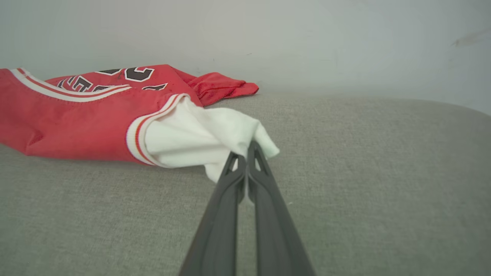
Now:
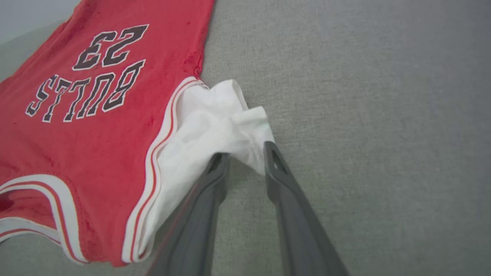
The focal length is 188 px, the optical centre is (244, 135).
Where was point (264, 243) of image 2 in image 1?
out of view
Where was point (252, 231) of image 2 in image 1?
out of view
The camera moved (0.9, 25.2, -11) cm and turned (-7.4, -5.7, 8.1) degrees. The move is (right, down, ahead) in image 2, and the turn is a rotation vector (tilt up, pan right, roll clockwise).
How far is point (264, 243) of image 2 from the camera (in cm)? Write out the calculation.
Same point in image 1: out of view, so can't triangulate
Depth ≈ 12.9 cm
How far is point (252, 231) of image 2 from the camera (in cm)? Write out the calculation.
Same point in image 1: out of view, so can't triangulate
Depth ≈ 13.4 cm
